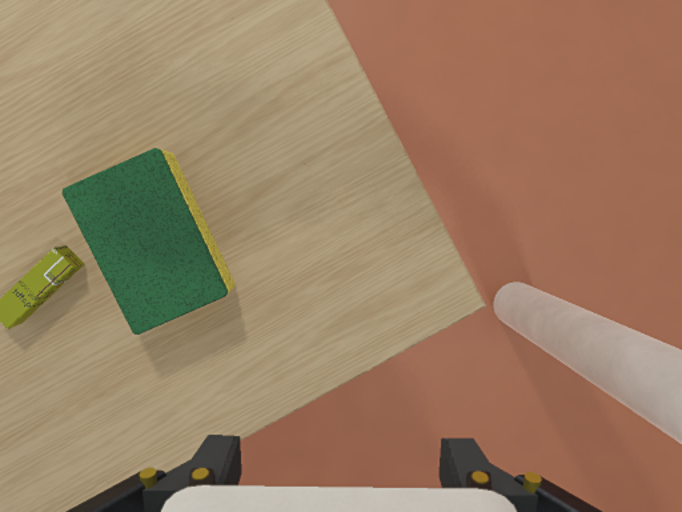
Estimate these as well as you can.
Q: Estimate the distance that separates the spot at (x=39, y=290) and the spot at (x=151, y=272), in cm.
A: 8.5
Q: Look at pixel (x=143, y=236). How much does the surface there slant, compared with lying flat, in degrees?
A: 0
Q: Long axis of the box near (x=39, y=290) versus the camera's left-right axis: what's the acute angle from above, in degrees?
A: 42
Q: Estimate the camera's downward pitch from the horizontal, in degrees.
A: 83
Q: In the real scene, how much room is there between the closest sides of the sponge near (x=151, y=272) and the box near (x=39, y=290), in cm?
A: 2.3
